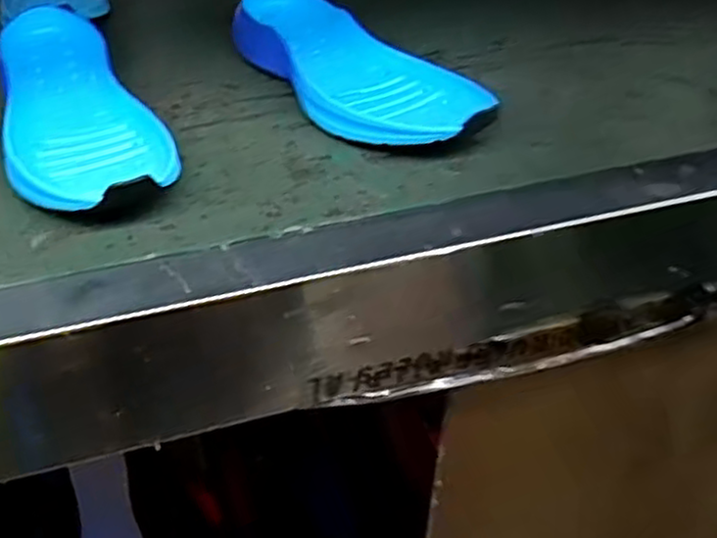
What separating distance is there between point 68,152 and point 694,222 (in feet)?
2.09

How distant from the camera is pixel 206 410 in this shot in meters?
0.64

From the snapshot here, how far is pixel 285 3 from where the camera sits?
538mm

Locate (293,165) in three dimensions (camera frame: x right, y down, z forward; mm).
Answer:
(-43, -66, 442)

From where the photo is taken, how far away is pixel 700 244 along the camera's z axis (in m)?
0.80

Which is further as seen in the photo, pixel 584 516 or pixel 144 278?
pixel 584 516

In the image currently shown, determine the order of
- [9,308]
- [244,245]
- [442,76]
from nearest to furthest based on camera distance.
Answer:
[9,308] < [244,245] < [442,76]

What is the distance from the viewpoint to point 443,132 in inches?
16.90

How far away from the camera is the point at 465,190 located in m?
0.43

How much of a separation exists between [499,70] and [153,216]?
285 mm

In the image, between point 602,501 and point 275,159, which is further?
point 602,501

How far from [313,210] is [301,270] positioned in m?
0.06

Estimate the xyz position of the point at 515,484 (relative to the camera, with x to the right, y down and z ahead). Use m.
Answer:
(0.107, 0.150, 0.565)

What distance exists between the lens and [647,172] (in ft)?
1.45

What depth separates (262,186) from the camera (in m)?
0.42

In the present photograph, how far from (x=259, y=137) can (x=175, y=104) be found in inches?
2.82

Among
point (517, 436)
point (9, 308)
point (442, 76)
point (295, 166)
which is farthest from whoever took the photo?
point (517, 436)

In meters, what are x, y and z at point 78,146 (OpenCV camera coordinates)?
(-0.169, -0.074, 0.407)

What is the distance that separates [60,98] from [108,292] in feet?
0.58

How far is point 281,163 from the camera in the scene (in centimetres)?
44.1

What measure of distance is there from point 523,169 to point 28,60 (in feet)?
1.13

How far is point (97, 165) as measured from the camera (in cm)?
39.4
